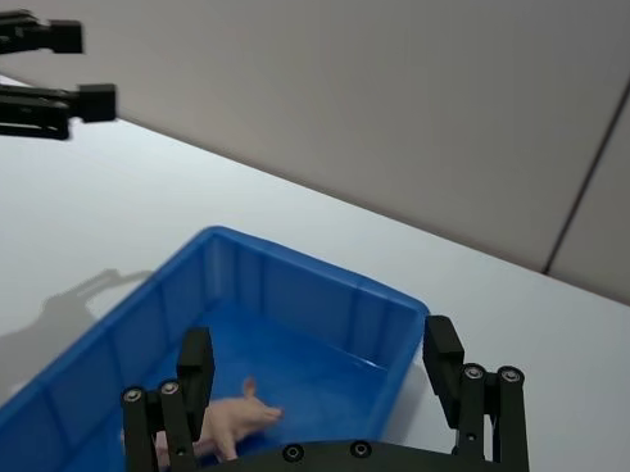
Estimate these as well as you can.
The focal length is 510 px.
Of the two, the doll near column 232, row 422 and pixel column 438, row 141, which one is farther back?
Pixel column 438, row 141.
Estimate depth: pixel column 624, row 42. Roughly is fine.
Around 14 inches.
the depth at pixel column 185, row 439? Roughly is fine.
Around 5 inches.
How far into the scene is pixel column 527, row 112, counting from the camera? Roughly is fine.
Around 16 inches.
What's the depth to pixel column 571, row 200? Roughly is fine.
Around 17 inches.
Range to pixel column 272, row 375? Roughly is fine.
Around 14 inches.
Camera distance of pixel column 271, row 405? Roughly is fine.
Around 14 inches.
